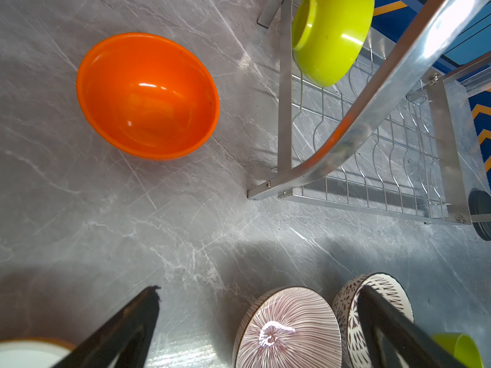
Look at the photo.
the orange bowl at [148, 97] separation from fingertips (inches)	8.0
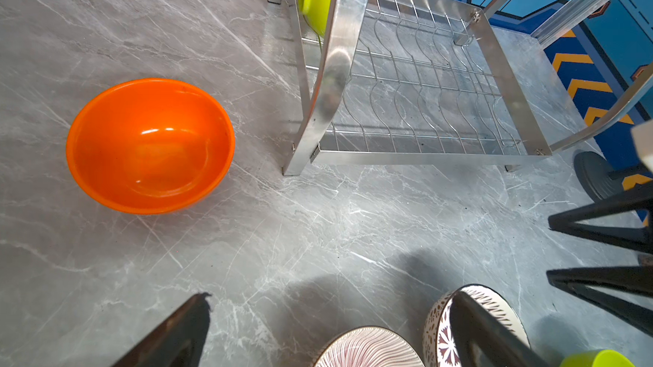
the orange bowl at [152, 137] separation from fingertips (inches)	8.6
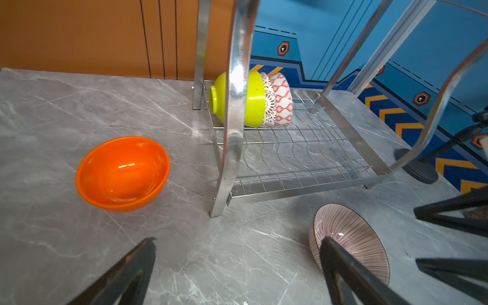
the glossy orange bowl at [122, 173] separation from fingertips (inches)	9.8
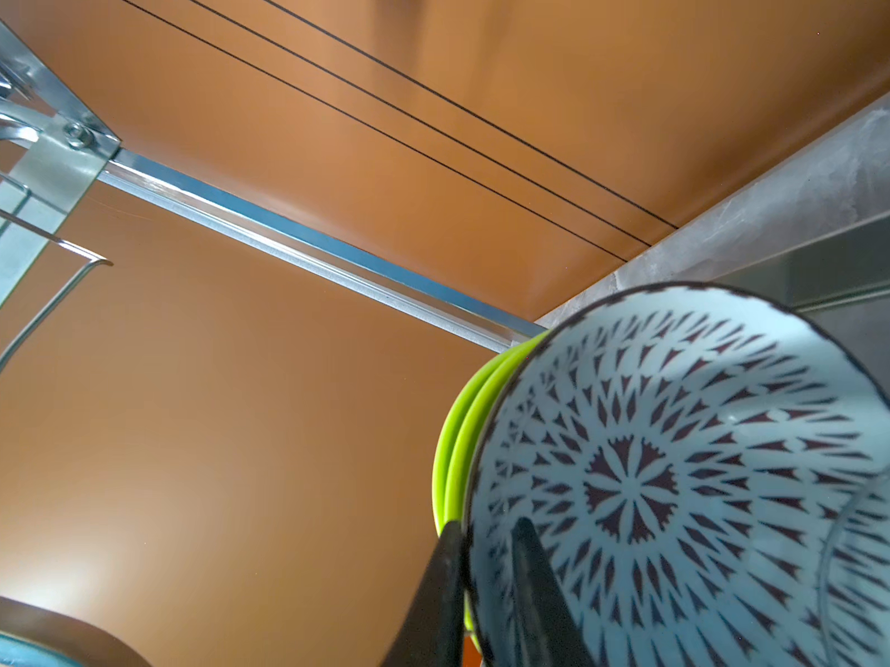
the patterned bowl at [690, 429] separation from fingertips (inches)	2.9
